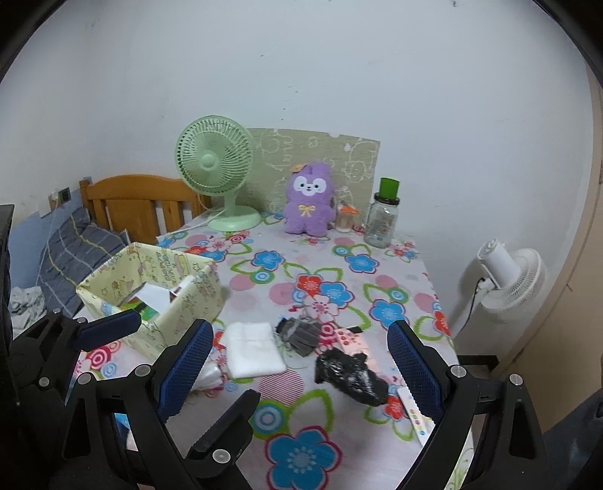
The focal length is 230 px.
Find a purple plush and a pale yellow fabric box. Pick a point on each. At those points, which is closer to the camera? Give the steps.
Purple plush: at (308, 211), depth ≈ 61.4 cm
Pale yellow fabric box: at (139, 264), depth ≈ 37.0 cm
Compare the depths: 37.0 < 61.4
Closer to the camera: pale yellow fabric box
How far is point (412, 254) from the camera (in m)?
0.600
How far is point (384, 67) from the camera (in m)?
0.468
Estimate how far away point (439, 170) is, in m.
0.591
